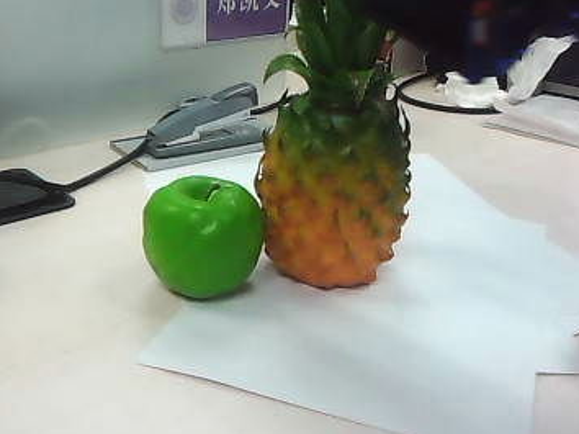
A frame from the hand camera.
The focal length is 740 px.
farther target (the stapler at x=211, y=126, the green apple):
the stapler
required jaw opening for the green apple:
7.6 centimetres
